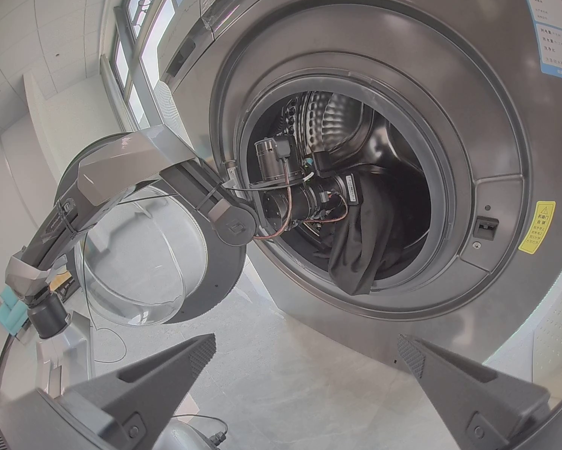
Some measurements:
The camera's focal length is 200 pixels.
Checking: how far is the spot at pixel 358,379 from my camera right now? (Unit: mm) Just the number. 392
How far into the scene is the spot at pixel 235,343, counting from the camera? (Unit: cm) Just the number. 61.5
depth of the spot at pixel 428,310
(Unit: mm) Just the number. 215
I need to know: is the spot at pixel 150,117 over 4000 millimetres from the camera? No.
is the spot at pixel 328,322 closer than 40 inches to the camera Yes.
